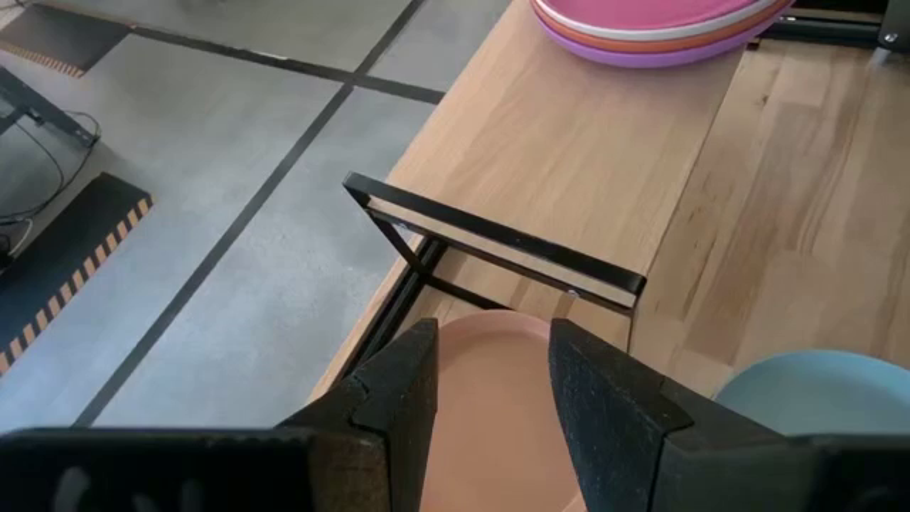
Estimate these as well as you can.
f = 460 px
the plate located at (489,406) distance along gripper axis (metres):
0.231
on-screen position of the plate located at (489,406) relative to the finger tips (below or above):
below
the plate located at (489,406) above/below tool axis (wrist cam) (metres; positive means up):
-0.196
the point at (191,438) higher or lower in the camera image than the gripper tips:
lower
